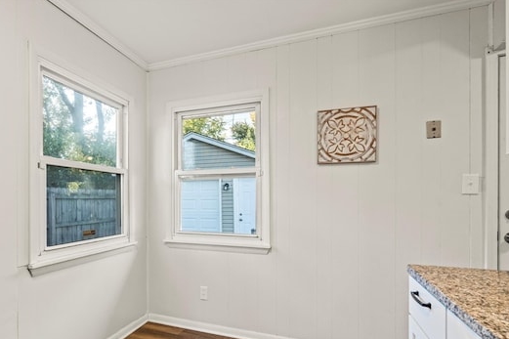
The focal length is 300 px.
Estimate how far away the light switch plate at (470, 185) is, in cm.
200.6
